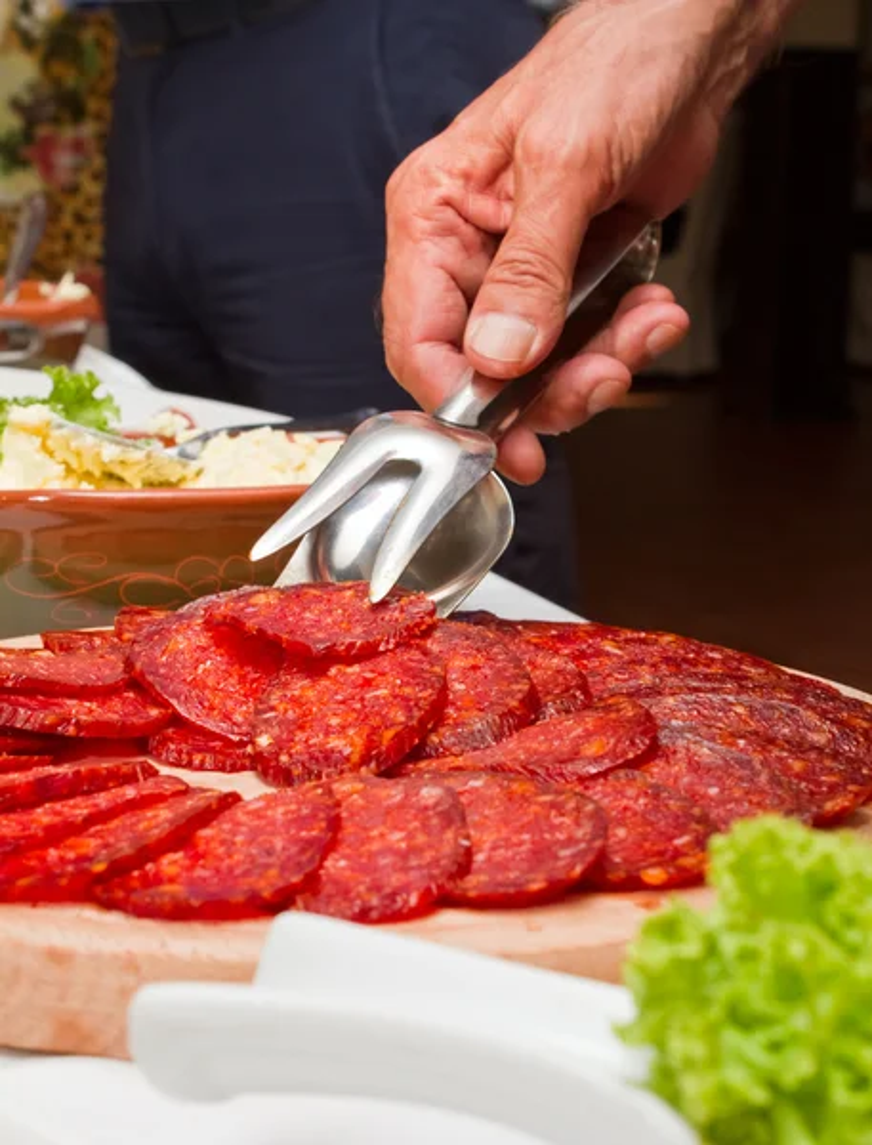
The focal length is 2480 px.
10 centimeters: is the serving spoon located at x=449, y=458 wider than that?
No
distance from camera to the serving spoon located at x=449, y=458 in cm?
86
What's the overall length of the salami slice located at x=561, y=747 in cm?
8
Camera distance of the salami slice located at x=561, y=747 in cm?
76
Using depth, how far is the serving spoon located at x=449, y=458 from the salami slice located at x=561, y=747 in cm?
14
